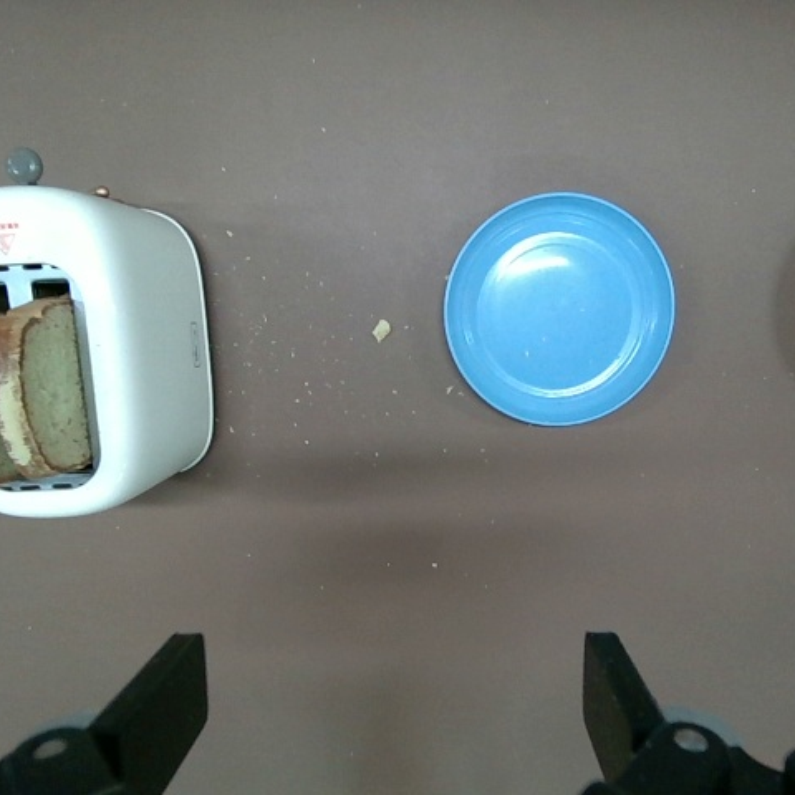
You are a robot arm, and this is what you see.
When the blue plate near (558, 307) is dragged toward the photo's centre, which side of it leads, right or left?
A. left
B. right
=> A
If you counted objects on each side of the photo's vertical midline, which side's count, right or left, would include the blue plate near (558, 307)?
A. left
B. right
=> B
